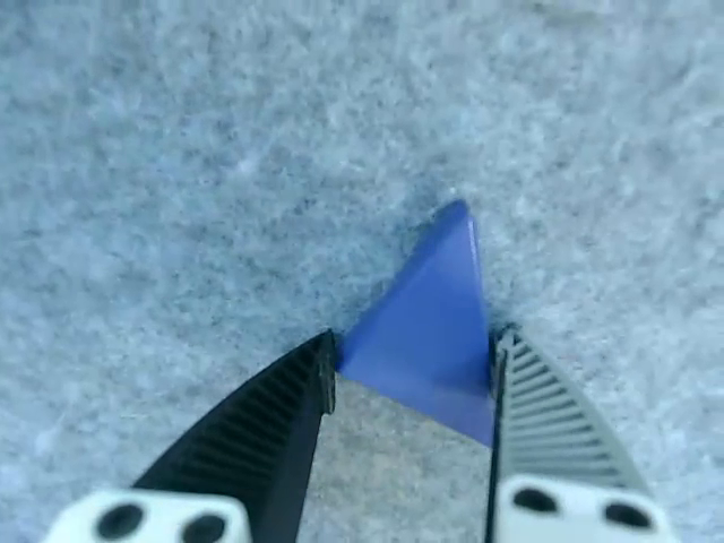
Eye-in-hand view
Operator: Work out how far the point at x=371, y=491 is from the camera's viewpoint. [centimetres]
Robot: The depth is 14.6 centimetres.
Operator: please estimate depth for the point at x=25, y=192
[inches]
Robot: It's 4.1 inches away.
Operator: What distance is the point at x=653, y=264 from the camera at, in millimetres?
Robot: Looks like 109 millimetres.
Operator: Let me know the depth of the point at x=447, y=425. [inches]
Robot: 4.9 inches, roughly.
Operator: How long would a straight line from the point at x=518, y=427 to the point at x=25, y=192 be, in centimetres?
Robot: About 10.6 centimetres apart.
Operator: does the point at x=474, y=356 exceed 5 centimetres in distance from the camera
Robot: yes
